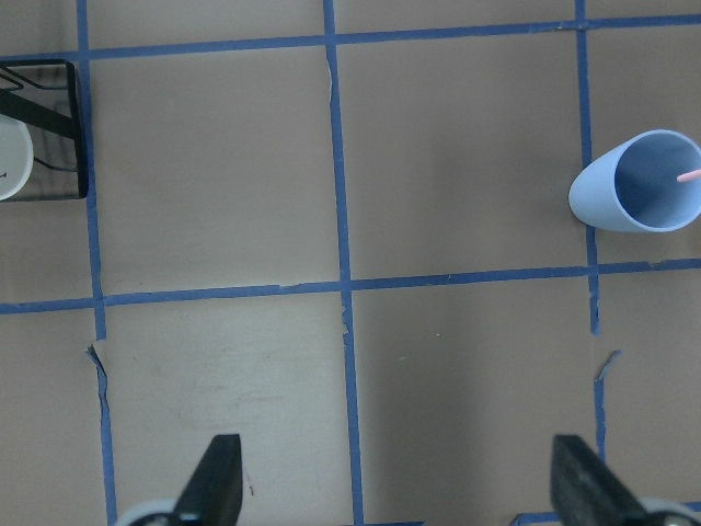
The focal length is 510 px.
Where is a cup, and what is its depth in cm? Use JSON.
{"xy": [629, 191], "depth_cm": 47.9}
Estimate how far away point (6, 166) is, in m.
0.415
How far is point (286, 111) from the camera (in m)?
0.489
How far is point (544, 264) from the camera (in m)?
0.492
